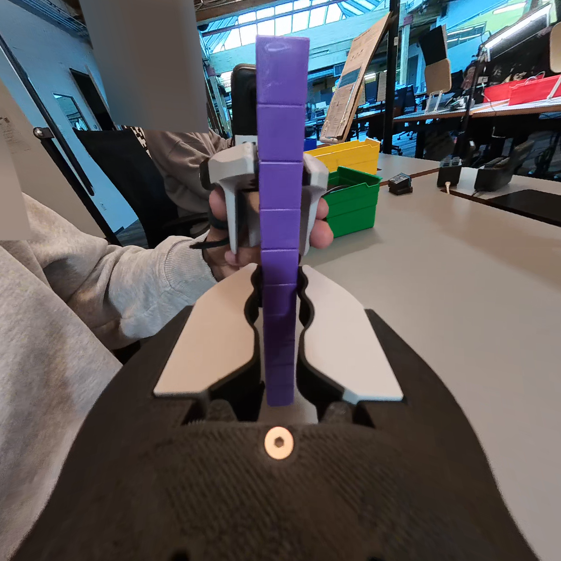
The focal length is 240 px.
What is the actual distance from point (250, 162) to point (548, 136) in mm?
2323

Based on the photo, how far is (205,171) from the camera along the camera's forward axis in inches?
6.23

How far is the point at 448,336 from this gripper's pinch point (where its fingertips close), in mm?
231

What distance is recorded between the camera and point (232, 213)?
0.449 feet

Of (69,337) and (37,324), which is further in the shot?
(69,337)

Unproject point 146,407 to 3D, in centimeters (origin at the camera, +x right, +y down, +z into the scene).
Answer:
(-3.4, 3.2, 6.0)

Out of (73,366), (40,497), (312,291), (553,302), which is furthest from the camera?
(553,302)

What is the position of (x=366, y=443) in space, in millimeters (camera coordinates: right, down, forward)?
(18, 35, 51)

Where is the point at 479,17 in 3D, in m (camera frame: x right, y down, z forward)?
(3.800, -5.024, 4.499)

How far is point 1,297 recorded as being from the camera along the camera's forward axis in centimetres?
19.6

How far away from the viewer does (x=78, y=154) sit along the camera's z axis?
3.442m

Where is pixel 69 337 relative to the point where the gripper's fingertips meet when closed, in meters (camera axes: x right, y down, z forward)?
(-0.219, 0.066, 0.099)

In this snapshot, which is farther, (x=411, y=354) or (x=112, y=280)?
(x=112, y=280)

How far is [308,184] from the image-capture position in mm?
109

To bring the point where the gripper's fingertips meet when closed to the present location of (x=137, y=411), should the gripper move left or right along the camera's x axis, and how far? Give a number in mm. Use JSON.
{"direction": "left", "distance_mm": 36}

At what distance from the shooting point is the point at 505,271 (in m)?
0.324

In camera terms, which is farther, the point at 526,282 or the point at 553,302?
the point at 526,282

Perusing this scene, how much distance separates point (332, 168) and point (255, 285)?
2.781 ft

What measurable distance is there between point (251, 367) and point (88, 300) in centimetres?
33.8

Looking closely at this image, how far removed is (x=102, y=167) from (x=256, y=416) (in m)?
1.095

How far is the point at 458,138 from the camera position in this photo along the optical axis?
73.68 inches

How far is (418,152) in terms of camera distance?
2.954m

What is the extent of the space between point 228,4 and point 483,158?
5360 mm

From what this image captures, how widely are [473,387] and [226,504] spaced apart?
0.848 ft

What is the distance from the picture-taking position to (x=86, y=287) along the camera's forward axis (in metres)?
0.314

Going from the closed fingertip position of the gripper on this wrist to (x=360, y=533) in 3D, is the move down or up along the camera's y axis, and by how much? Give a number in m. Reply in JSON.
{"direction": "down", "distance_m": 0.049}

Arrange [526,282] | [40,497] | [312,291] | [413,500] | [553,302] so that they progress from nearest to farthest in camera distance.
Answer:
1. [413,500]
2. [312,291]
3. [40,497]
4. [553,302]
5. [526,282]
